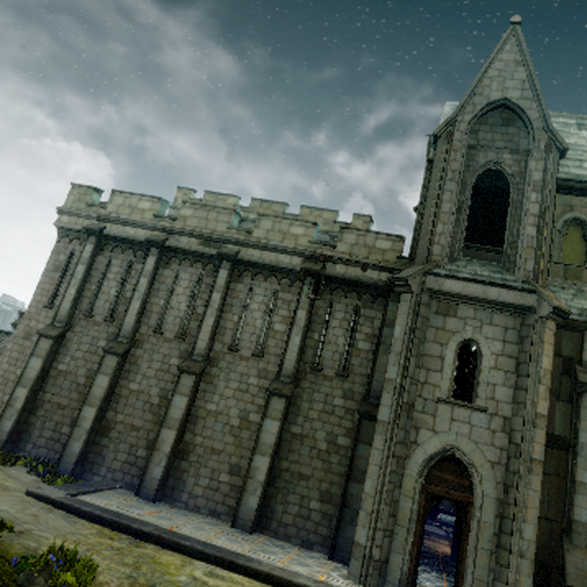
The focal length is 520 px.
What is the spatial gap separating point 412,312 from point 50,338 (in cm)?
1409

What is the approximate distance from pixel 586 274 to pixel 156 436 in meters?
16.0

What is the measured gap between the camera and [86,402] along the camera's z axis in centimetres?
2006

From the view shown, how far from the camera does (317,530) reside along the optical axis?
17.6m

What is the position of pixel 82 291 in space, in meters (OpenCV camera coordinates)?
(-8.64, -0.23, 22.19)

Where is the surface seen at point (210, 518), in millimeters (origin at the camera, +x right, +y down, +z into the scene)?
(-2618, 7116, 18107)

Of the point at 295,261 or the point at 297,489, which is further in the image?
the point at 295,261

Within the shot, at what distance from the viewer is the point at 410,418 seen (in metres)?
16.0

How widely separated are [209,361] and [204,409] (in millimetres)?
1662

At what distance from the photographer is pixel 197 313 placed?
68.3 feet

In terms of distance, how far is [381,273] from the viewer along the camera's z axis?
19317mm

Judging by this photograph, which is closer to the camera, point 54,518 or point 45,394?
point 54,518

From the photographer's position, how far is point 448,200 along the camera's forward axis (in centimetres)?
1728

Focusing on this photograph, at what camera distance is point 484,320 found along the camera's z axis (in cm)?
1619

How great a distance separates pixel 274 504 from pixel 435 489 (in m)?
5.50

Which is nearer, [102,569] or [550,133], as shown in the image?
[102,569]

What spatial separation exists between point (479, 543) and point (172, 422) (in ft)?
34.1

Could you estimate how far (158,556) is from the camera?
13.8m

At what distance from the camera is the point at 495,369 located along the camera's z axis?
15.8 metres

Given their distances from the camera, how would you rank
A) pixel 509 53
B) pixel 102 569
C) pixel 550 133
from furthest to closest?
pixel 509 53, pixel 550 133, pixel 102 569

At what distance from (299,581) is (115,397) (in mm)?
10126

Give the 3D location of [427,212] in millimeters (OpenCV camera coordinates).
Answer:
(4563, -2811, 17456)

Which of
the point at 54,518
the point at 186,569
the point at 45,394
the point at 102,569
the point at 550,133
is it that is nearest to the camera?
the point at 102,569
